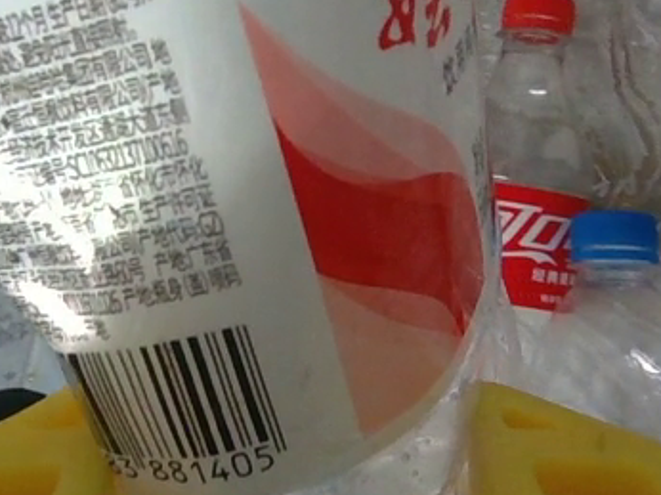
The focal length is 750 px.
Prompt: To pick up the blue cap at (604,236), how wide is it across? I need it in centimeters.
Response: 1.7

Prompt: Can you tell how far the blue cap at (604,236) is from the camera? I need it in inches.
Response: 10.4

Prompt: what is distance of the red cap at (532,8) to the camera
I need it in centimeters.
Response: 30.9

